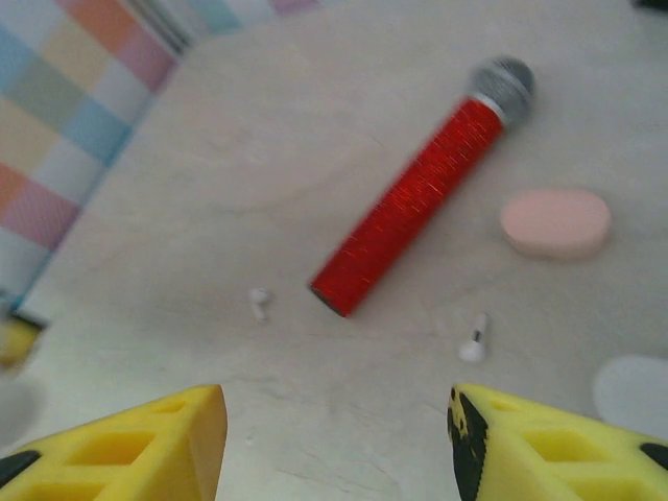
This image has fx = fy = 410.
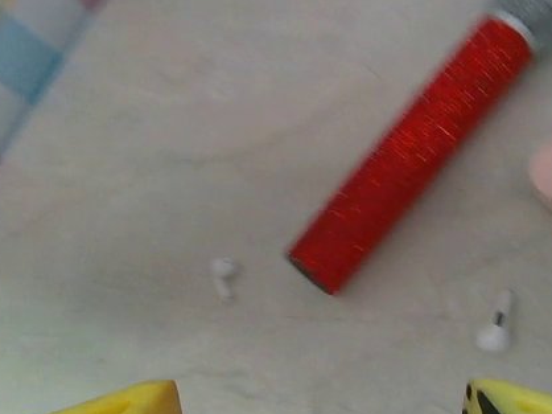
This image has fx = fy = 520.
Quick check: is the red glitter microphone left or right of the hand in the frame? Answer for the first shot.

Right

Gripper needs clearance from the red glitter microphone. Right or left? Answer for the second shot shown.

Left

